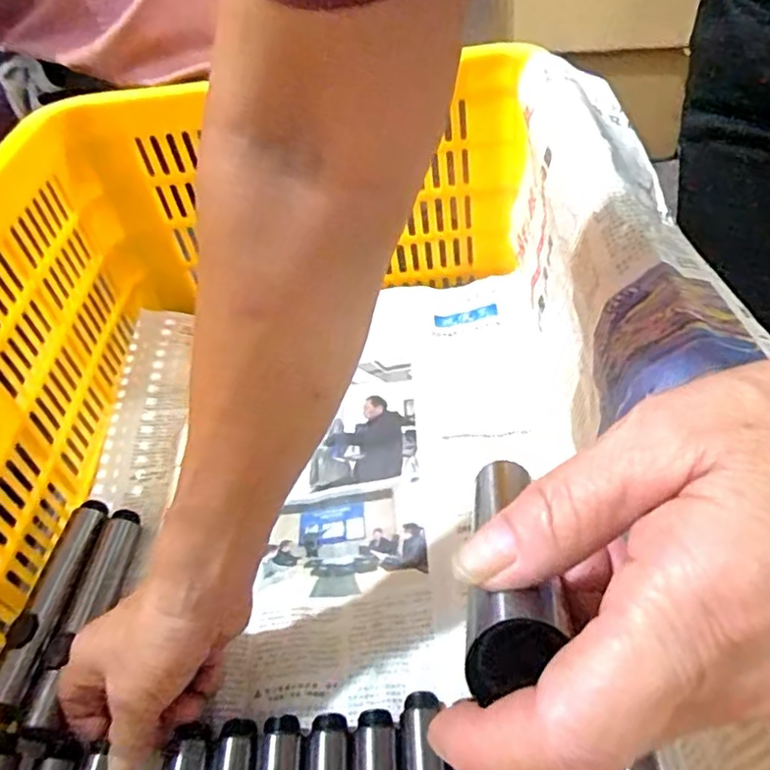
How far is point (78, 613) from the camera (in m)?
0.41
